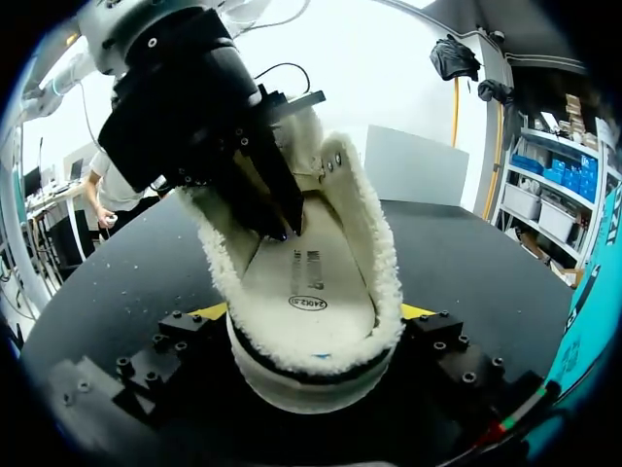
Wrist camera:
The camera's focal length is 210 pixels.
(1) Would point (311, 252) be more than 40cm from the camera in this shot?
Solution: no
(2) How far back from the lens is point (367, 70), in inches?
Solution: 46.2in
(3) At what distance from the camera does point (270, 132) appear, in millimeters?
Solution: 114mm
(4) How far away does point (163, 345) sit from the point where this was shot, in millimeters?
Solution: 53mm
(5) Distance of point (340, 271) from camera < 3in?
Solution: no
